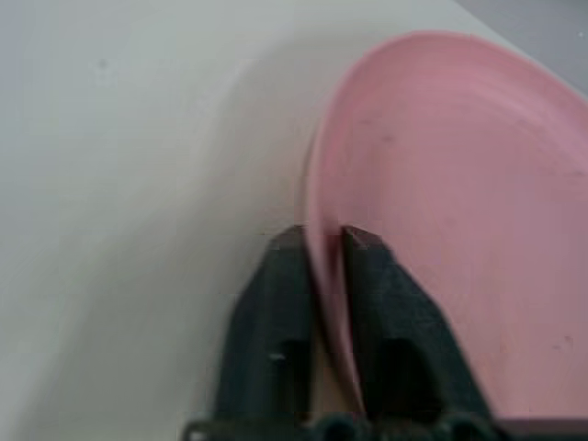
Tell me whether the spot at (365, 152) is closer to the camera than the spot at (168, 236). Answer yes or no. No.
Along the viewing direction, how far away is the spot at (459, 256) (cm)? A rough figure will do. That's 12cm.
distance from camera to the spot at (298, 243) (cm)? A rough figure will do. 8cm or so.
